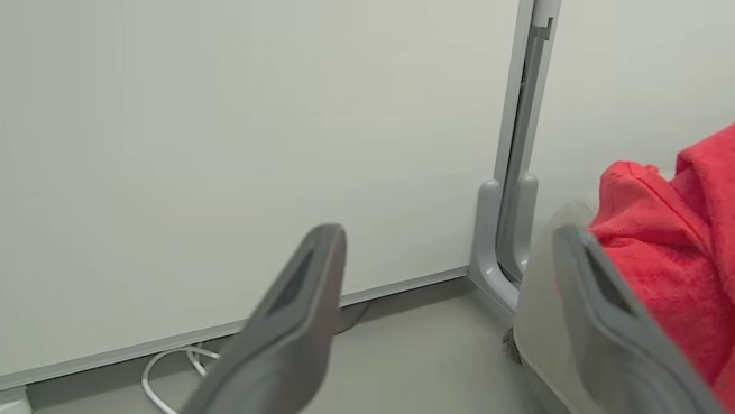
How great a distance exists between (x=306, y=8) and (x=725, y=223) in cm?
56.4

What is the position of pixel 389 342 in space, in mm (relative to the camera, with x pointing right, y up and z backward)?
(38, -216, -880)

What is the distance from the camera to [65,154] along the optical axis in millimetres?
635

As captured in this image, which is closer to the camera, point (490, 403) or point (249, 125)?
point (249, 125)

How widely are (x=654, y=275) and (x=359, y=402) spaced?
0.63m

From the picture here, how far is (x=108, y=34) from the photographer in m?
0.60

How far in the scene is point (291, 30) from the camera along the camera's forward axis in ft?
2.17

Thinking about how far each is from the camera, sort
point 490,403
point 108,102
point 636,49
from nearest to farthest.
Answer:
point 108,102 < point 490,403 < point 636,49

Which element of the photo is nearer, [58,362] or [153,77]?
[153,77]

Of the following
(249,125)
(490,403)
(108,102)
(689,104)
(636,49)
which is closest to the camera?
(108,102)

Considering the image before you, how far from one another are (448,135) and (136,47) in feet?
1.34

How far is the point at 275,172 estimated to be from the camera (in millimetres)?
730

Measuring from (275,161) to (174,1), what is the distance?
0.21 m

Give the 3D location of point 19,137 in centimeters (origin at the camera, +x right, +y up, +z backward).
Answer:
(-34.7, 7.1, -61.3)

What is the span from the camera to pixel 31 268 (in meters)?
0.68

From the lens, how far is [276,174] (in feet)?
2.40

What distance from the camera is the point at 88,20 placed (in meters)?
0.59

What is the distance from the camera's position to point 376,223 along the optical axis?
827 millimetres

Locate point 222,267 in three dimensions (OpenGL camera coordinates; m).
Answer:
(-0.186, -0.080, -0.765)

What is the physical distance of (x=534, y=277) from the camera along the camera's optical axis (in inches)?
25.54

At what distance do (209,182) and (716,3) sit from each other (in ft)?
2.90

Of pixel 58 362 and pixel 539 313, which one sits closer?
pixel 539 313

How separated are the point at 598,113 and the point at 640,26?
15.8cm
